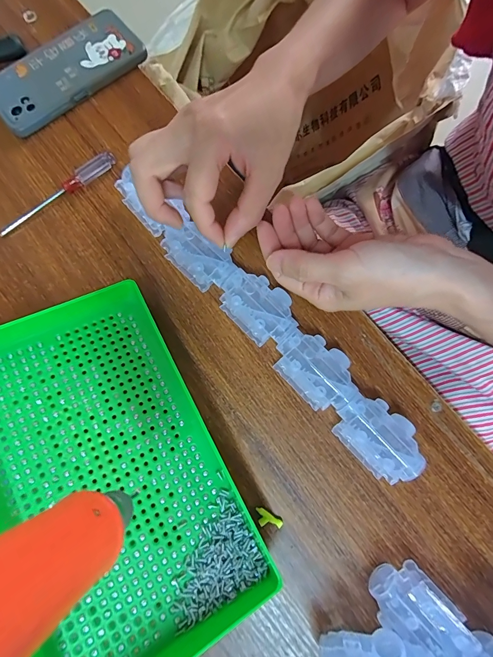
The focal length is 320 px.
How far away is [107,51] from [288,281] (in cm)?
32.1

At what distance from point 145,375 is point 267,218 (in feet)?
0.52

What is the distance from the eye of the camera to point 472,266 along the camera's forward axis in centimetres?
19.5

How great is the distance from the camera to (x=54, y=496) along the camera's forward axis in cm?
21.8

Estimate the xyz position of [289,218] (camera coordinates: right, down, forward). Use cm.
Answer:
(3.3, -8.3, 23.9)

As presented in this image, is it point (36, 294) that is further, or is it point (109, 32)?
point (109, 32)

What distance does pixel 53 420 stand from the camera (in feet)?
0.77

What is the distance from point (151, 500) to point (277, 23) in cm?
65.6

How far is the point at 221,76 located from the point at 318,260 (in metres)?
0.51

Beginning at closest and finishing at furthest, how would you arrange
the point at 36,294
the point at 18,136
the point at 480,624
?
the point at 480,624 → the point at 36,294 → the point at 18,136

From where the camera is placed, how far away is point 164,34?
52.3 cm

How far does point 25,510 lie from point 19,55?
44.1 cm

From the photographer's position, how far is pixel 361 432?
0.24 m

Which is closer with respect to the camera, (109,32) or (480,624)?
(480,624)

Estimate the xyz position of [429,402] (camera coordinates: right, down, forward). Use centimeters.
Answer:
(15.3, 6.2, 26.5)

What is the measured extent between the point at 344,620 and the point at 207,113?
0.36 meters

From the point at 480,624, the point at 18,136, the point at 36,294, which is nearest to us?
the point at 480,624

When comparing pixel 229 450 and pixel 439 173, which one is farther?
pixel 439 173

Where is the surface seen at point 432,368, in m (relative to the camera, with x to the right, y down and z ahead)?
(0.220, 0.048, 0.377)

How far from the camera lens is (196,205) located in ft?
0.69

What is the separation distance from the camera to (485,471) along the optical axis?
0.25 m

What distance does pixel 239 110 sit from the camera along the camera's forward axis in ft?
0.66

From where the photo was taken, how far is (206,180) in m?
0.20
